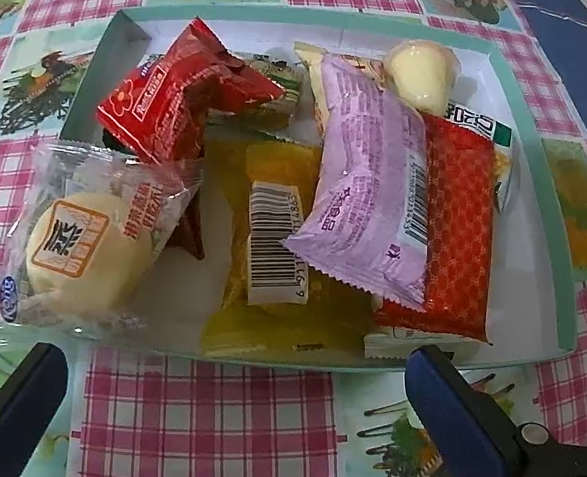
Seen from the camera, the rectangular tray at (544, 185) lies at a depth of 9 inches.
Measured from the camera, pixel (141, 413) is 7 inches away.
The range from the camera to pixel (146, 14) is 10 inches.
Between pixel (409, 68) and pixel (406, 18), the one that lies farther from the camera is pixel (406, 18).
